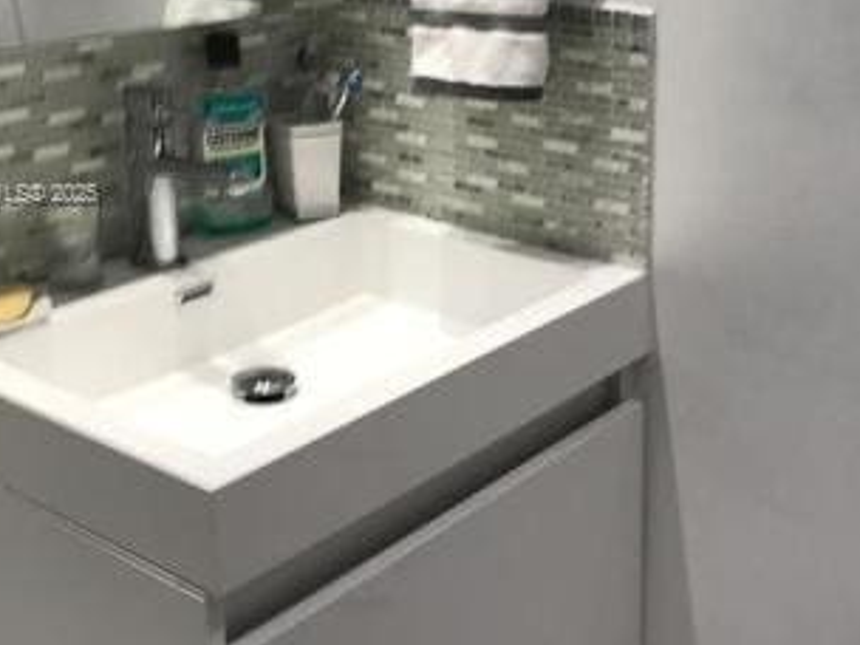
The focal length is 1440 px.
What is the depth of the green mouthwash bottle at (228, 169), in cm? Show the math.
Endpoints: (232, 85), (232, 235)
True size ≈ 17.4 cm
Size in the image = 235 - 85 = 150 px
Depth = focal length * true size / size in the image = 1440 * 17.4 / 150 = 167.0 cm
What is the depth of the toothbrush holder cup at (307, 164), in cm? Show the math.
Endpoints: (305, 121), (305, 223)
True size ≈ 12.3 cm
Size in the image = 223 - 121 = 102 px
Depth = focal length * true size / size in the image = 1440 * 12.3 / 102 = 173.6 cm
